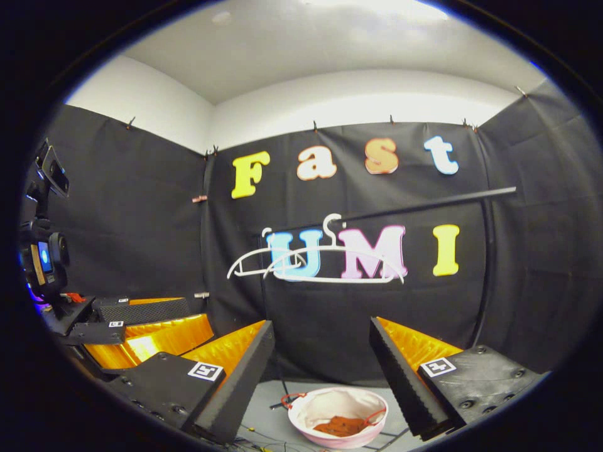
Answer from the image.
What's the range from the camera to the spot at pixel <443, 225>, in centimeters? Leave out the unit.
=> 84.4
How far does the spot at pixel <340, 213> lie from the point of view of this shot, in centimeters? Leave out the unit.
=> 102.6
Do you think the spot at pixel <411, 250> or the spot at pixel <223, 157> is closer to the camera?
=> spot at pixel <411, 250>
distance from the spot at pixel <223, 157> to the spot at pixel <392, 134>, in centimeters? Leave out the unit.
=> 113.7
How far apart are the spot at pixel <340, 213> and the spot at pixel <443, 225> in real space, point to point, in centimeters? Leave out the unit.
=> 55.8
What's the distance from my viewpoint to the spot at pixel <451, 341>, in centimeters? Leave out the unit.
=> 76.6
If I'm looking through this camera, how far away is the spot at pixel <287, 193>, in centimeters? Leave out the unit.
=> 111.9
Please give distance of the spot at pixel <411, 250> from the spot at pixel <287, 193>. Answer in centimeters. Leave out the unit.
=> 75.2
